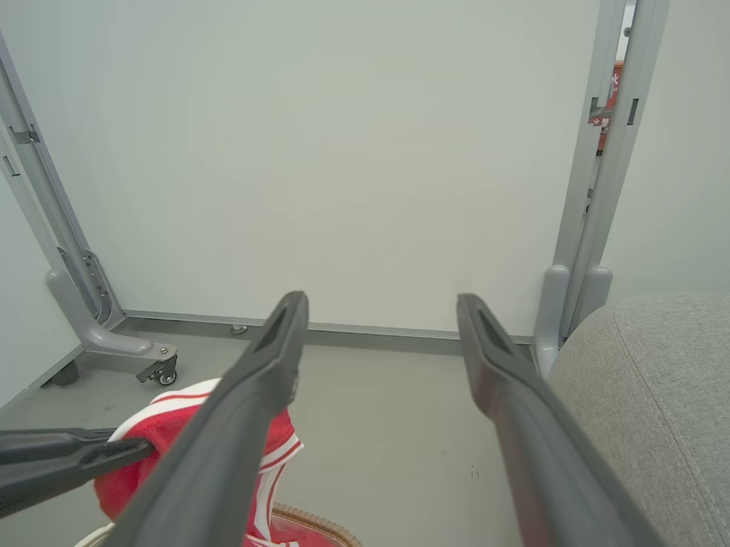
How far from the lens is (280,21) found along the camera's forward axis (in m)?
0.537

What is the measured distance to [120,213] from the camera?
758mm

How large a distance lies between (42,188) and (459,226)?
796mm

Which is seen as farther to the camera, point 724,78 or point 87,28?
point 87,28

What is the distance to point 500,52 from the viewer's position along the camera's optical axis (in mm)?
506

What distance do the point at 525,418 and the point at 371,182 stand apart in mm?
589

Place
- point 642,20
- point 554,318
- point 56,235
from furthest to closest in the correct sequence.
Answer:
point 56,235, point 554,318, point 642,20

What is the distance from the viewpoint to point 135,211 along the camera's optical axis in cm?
74.9

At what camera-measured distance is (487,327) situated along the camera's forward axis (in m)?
0.095

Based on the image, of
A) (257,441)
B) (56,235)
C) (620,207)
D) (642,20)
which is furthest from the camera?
(56,235)

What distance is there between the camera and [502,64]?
0.512 metres

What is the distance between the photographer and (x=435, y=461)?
1.929 ft

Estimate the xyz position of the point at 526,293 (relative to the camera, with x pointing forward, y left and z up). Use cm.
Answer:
(67.6, -29.5, -3.8)

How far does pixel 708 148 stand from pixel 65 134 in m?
1.079

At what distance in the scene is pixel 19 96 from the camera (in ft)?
2.138

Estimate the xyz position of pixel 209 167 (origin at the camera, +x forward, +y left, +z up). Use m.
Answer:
(0.672, 0.281, 0.191)

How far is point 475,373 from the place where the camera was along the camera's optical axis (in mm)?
88

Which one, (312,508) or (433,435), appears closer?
(312,508)

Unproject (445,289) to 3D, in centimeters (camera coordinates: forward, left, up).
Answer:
(70.3, -15.2, -3.2)

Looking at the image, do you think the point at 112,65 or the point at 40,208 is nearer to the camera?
the point at 112,65

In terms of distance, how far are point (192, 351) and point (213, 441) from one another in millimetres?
899

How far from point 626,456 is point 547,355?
42.5 cm

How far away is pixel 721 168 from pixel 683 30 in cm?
20.4
